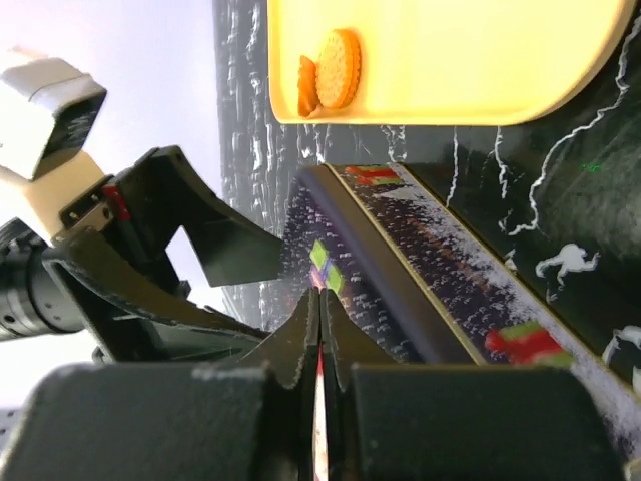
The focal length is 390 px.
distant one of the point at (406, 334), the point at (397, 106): The point at (397, 106).
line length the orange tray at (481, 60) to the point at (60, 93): 17.0 centimeters.
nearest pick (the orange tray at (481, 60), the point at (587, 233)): The point at (587, 233).
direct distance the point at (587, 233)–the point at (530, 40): 7.1 centimeters.
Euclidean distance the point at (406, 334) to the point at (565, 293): 6.3 centimeters.
